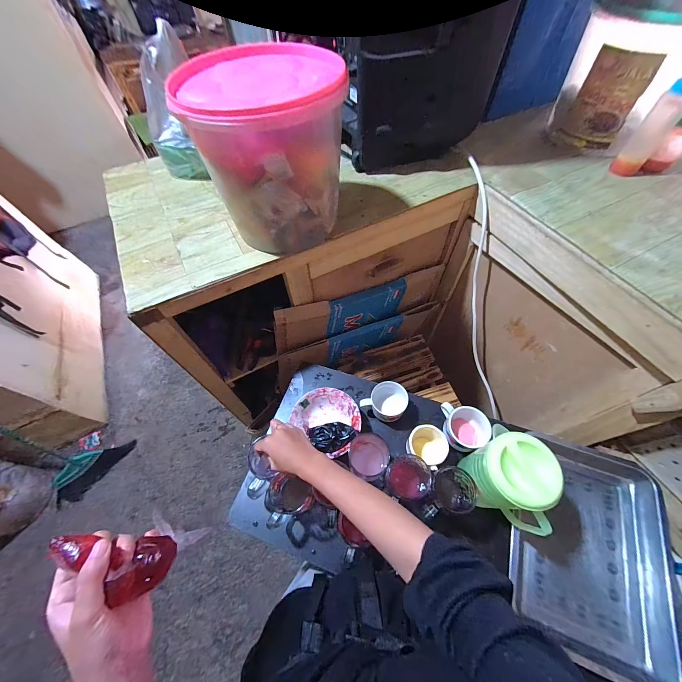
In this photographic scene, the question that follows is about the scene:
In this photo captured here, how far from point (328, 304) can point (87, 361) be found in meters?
1.541

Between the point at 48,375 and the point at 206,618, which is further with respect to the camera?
the point at 48,375

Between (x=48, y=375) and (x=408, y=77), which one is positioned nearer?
(x=408, y=77)

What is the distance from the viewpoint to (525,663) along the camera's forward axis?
0.676ft

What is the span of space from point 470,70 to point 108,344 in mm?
2110

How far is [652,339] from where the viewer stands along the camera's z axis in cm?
49.5

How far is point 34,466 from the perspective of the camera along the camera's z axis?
1246 millimetres

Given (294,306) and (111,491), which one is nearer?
(294,306)

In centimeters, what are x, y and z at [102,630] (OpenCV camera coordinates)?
(-20.0, 24.2, 24.0)

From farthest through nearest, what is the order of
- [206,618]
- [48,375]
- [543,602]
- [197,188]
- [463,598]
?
[48,375]
[206,618]
[197,188]
[543,602]
[463,598]

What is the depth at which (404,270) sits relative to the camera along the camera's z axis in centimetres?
79.0

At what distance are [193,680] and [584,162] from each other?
2014 mm

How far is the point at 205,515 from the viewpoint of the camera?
1241 mm

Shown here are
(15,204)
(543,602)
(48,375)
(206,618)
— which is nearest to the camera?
(543,602)

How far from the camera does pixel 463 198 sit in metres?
0.705

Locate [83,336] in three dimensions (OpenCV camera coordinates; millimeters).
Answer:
(-1436, -26, 1600)

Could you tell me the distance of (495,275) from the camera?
2.505 ft

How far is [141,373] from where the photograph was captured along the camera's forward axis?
1566mm

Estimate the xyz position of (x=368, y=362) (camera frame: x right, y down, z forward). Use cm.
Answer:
(8.7, 6.9, 89.7)

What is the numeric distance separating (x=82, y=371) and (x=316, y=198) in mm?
1605

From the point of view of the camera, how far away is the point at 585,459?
2.031 ft

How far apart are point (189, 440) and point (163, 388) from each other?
33.9 centimetres

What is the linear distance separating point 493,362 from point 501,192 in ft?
1.561
